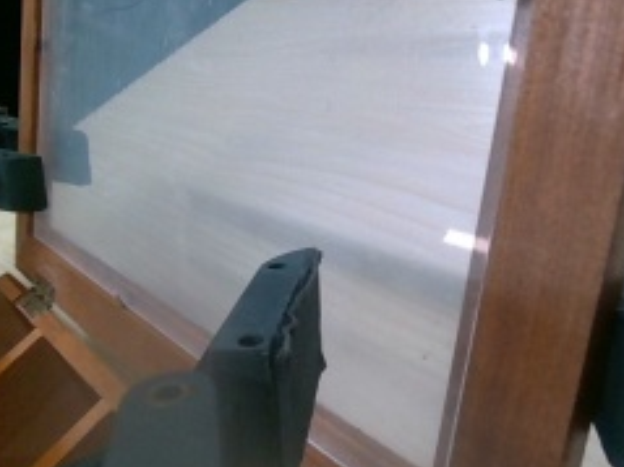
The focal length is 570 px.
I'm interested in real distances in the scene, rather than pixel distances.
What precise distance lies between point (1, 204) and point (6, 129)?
0.062 m

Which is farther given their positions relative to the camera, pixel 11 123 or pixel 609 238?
pixel 11 123

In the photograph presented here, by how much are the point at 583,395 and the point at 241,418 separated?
0.046 meters

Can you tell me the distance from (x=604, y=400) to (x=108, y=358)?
155mm

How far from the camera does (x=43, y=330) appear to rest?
0.213 m

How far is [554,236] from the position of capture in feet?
0.231

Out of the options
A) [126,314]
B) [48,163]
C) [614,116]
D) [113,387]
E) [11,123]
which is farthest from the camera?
[11,123]

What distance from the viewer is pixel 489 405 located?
0.256 ft

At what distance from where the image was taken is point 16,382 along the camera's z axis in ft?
0.685

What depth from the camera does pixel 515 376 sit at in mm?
75

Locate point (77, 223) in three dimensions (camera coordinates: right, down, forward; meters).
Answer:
(-0.092, -0.004, 0.239)

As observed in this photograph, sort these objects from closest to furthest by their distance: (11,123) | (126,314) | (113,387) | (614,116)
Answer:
(614,116) → (113,387) → (126,314) → (11,123)

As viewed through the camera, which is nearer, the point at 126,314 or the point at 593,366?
the point at 593,366

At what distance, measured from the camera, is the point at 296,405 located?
79 millimetres

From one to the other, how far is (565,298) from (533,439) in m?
0.021

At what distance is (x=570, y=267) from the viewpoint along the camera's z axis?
69mm

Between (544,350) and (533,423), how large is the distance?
1.1cm

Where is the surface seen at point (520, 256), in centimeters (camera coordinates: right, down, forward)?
(2.8, 0.3, 7.3)

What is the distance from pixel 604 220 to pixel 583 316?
0.042 ft

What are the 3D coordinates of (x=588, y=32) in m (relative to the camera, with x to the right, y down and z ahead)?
(0.034, -0.025, 0.067)

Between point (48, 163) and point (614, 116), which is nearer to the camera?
point (614, 116)

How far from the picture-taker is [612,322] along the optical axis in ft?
0.239

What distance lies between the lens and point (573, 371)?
70 millimetres
